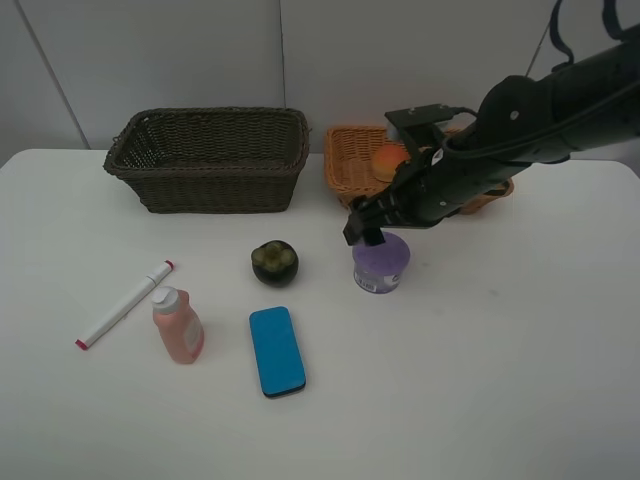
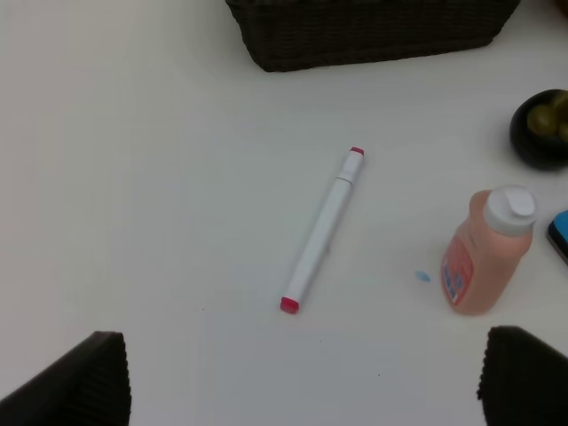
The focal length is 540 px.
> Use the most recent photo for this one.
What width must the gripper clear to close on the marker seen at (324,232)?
~16 millimetres.
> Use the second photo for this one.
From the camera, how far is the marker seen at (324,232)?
~393 millimetres.
